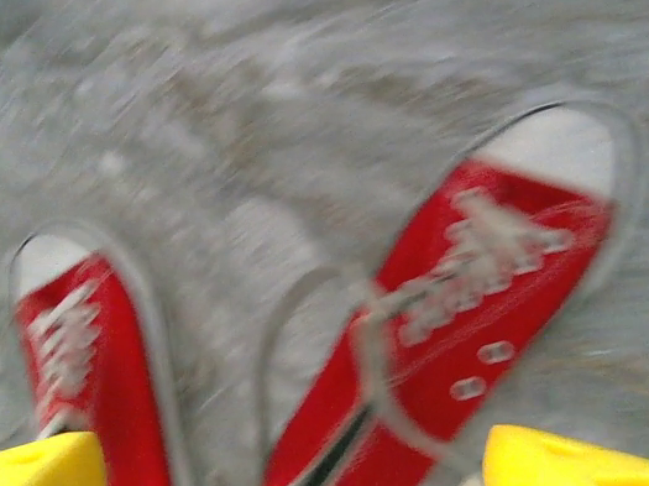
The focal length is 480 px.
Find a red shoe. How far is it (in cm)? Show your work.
Location: (87, 312)
Edge pixels: (38, 413), (173, 385)
Span in pixels = sqrt((173 - 38)^2 + (413 - 385)^2) = 138 px
Actual span ≈ 7.6 cm
Distance = focal length * actual span / span in pixels = 480 * 7.6 / 138 = 26.4 cm
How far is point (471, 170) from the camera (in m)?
0.238
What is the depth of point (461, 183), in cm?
23.5
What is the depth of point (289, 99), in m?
0.352
